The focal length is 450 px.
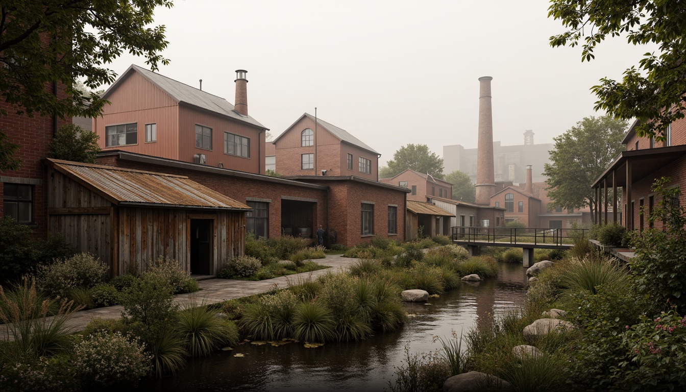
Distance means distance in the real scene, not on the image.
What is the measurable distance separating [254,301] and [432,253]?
1170 centimetres

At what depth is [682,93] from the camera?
28.0ft

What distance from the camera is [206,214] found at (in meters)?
13.7

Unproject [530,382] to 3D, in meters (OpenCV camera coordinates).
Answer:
(2.36, 2.35, 5.72)

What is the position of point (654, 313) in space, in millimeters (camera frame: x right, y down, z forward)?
(4346, 1641, 6332)

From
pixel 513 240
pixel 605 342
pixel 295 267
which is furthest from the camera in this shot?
pixel 513 240

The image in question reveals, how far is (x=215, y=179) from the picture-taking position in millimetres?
18469

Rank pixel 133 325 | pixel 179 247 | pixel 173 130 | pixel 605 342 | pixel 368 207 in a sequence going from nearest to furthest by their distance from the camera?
pixel 605 342, pixel 133 325, pixel 179 247, pixel 173 130, pixel 368 207

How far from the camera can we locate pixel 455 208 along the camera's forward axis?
45.1 meters

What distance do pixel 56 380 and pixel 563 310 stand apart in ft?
31.1

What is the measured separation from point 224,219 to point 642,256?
11.4m

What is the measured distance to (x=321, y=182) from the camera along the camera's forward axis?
1059 inches

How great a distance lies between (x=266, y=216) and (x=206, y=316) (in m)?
13.6

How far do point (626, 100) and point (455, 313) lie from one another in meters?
6.42

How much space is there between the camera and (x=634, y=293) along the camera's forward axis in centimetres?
676

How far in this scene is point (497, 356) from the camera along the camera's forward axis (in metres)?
6.58

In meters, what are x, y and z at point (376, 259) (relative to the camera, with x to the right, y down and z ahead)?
(1.35, 2.53, 18.08)

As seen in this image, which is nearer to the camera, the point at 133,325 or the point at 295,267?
the point at 133,325

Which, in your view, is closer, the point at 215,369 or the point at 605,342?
the point at 605,342

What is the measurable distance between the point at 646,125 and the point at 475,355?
588 cm

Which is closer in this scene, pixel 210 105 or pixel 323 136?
pixel 210 105

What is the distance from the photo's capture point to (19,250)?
10.2 m

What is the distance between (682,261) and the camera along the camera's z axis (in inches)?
240
